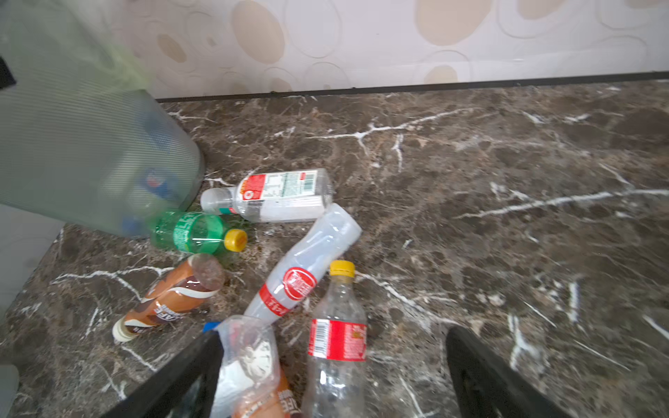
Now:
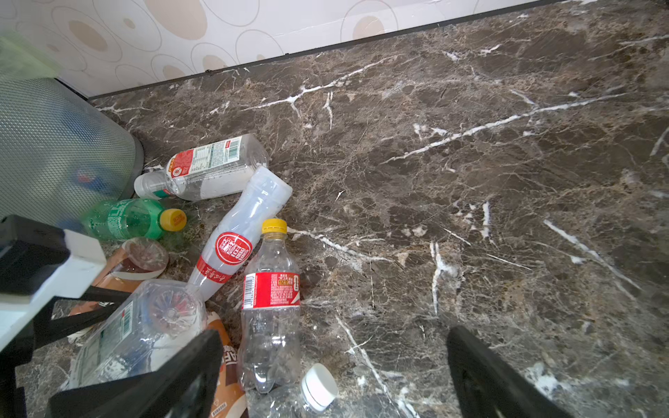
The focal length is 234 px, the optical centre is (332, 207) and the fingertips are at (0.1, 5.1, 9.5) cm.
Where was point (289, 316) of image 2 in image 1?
[356, 370]
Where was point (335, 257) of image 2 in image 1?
[401, 310]
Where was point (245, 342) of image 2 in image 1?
[312, 392]
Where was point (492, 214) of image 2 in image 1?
[581, 297]
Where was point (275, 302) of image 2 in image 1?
[349, 356]
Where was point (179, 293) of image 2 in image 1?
[256, 331]
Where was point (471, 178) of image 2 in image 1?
[556, 252]
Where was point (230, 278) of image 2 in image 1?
[287, 312]
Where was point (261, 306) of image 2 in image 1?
[334, 358]
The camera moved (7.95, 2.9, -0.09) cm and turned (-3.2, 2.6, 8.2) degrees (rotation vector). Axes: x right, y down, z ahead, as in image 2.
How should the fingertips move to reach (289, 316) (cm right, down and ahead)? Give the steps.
In image 1: (356, 370)
Lens distortion: small
Corrected for the turn = (356, 370) rotated by (3.2, -2.6, -8.2) degrees = (366, 346)
Shift in x = 366 − 289 = 77 px
Pixels from centre = 366 − 332 = 34 px
Depth = (focal length × move right − pixels from centre × move ahead) / shift = (234 × 7.95 − 34 × (-0.09)) / 77 = (1860.3 − (-3.06)) / 77 = 1863.36 / 77 = 24.2 cm
Right of the camera ≈ -4.5 cm
Down from the camera ≈ 10.5 cm
Offset = (right, down, depth) − fingertips = (-4.5, 10.5, 24.2) − (0.1, 5.1, 9.5) = (-4.6, 5.4, 14.7) cm
Between the fingers? no
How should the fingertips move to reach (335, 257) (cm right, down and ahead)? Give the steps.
In image 1: (401, 310)
Lens distortion: small
Corrected for the turn = (401, 310) rotated by (3.2, -2.6, -8.2) degrees = (401, 284)
Shift in x = 401 − 335 = 66 px
Pixels from centre = 401 − 332 = 69 px
Depth = (focal length × move right − pixels from centre × move ahead) / shift = (234 × 7.95 − 69 × (-0.09)) / 66 = (1860.3 − (-6.21)) / 66 = 1866.51 / 66 = 28.3 cm
Right of the camera ≈ 0.4 cm
Down from the camera ≈ 5.6 cm
Offset = (right, down, depth) − fingertips = (0.4, 5.6, 28.3) − (0.1, 5.1, 9.5) = (0.3, 0.5, 18.8) cm
Between the fingers? no
